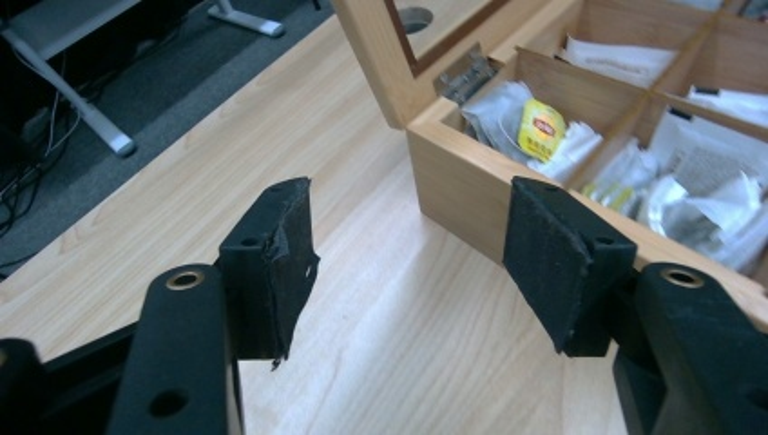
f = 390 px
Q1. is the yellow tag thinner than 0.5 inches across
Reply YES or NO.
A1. NO

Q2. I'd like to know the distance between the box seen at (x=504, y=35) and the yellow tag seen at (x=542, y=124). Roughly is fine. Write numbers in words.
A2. two inches

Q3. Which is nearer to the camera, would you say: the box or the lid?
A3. the lid

